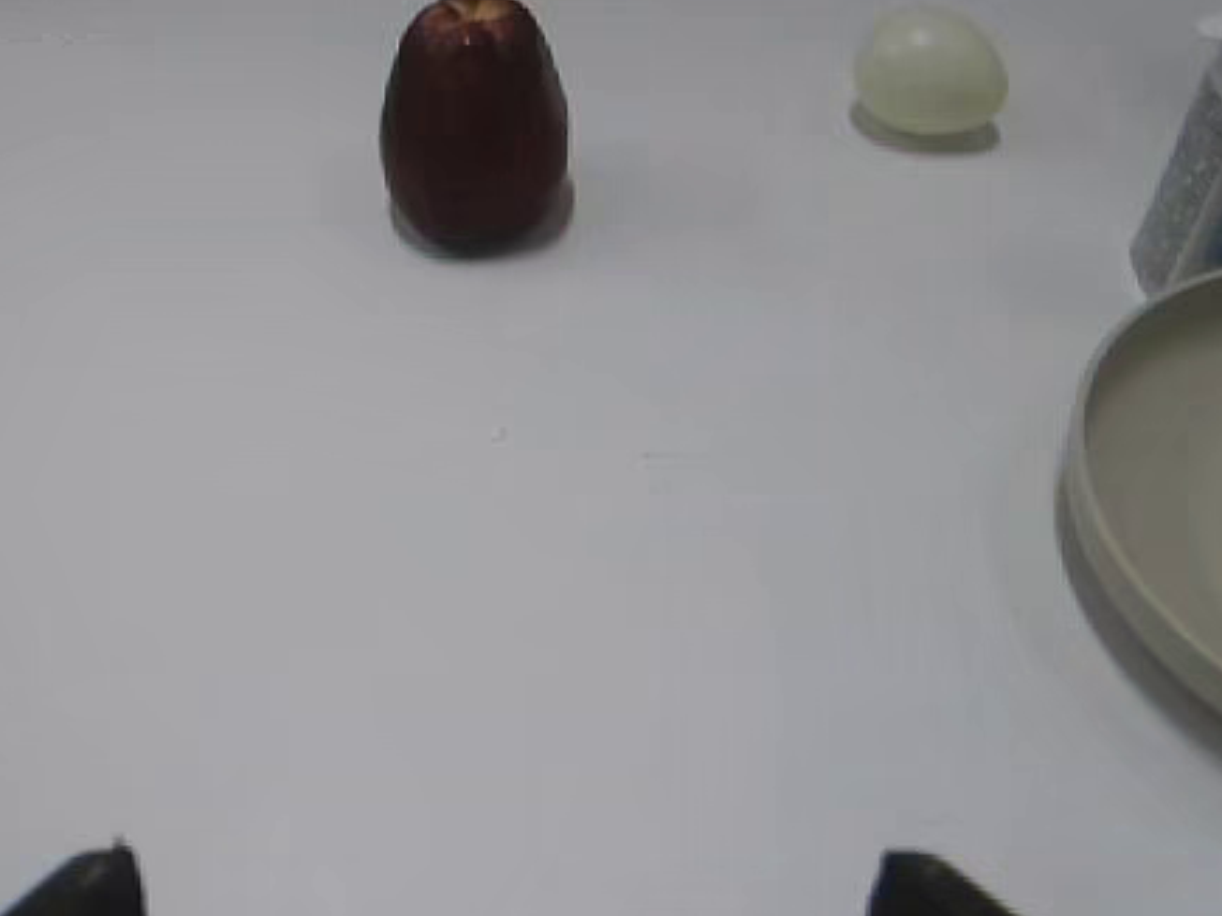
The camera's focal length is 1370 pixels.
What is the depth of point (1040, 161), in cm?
56.0
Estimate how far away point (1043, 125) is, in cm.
57.9
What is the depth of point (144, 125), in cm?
56.3
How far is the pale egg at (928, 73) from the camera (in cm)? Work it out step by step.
Actual size ≈ 5.7 cm
Opposite edges: (855, 73), (1007, 73)
Size in the image = 1007 - 855 = 152 px
Distance from the camera = focal length · actual size / size in the image = 1370 · 5.7 / 152 = 51.4 cm
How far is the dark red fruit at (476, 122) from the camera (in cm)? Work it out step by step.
Actual size ≈ 6.7 cm
Opposite edges: (380, 122), (568, 122)
Size in the image = 568 - 380 = 188 px
Distance from the camera = focal length · actual size / size in the image = 1370 · 6.7 / 188 = 48.8 cm
